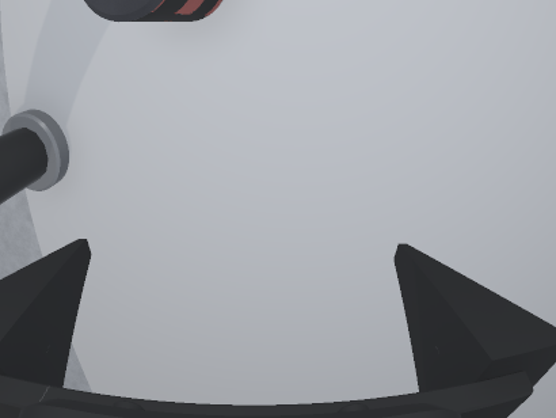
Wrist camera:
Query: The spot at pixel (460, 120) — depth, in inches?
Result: In this image, the depth of the spot at pixel (460, 120) is roughly 12.0 in.
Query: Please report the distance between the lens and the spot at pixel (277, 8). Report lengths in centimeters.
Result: From where the picture was taken, the spot at pixel (277, 8) is about 28.4 cm away.
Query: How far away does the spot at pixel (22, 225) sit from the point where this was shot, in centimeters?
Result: The spot at pixel (22, 225) lies at roughly 133.7 cm from the camera.
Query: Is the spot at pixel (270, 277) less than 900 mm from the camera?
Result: yep
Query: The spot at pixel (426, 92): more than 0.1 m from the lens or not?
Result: yep
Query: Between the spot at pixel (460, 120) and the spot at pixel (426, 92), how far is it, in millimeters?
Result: distance from the spot at pixel (426, 92) to the spot at pixel (460, 120) is roughly 40 mm
